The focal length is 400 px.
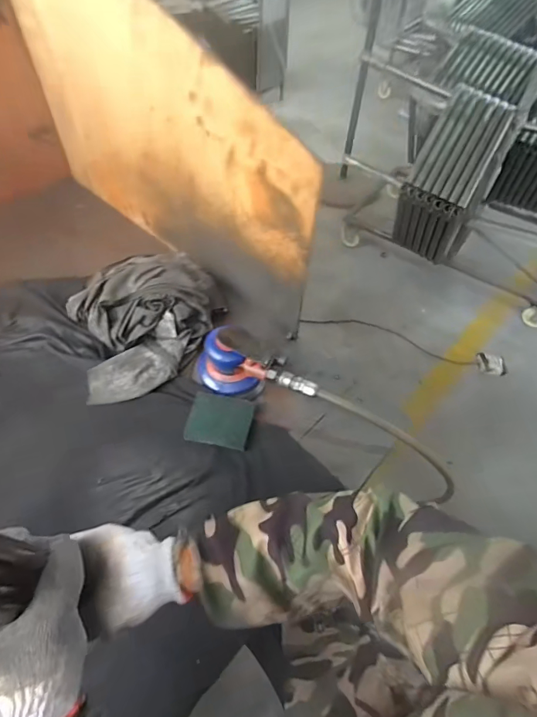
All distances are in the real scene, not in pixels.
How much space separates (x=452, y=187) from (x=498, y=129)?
0.704ft

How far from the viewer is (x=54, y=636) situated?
0.868 feet

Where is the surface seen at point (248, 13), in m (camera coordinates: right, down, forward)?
(-0.114, -1.933, 2.262)

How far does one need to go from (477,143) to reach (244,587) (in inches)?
51.47

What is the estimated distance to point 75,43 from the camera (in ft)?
2.12

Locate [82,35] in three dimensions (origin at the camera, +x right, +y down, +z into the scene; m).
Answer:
(-0.286, -0.497, 0.621)

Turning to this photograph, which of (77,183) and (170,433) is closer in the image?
(170,433)

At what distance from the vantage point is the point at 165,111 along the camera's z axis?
0.59 metres

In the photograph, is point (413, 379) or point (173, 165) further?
point (413, 379)

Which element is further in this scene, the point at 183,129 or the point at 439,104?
the point at 439,104

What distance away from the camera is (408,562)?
30.7 centimetres

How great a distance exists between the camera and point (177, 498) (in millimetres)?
518

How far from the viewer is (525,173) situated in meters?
1.47

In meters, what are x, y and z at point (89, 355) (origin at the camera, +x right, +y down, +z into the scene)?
(-0.285, -0.004, 0.642)

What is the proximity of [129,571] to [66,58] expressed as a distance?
80.6cm

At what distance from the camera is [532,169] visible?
4.753 ft

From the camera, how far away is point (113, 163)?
78.1 centimetres

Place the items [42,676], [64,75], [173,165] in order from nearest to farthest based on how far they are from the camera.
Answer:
[42,676], [173,165], [64,75]

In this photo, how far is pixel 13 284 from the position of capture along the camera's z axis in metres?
0.73

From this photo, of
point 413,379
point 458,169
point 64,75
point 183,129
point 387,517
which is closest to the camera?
point 387,517

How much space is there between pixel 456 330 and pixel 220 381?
144.9 cm

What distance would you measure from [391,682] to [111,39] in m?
0.91

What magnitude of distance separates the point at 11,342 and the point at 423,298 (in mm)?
1565
